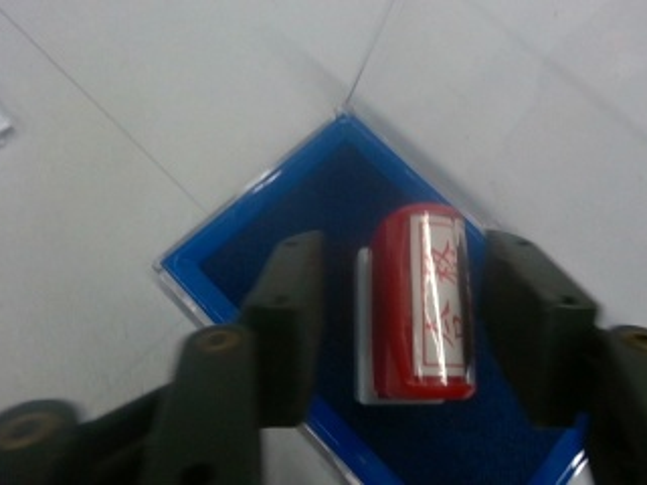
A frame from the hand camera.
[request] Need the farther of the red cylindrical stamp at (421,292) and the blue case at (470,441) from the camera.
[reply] The blue case lies farther out.
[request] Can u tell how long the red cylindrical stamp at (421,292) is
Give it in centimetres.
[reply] close to 4.5cm
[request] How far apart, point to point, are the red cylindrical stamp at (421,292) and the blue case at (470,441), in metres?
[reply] It's about 0.068m.
